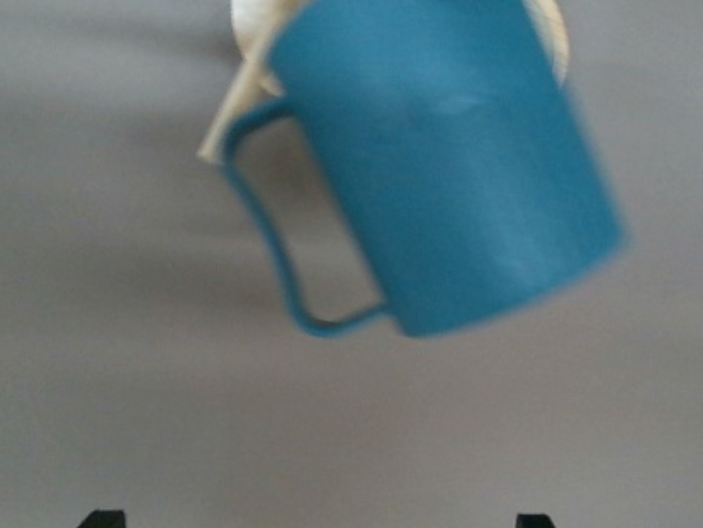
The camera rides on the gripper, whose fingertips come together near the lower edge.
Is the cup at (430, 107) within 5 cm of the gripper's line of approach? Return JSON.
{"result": false}
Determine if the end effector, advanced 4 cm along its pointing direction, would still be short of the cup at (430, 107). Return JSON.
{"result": false}
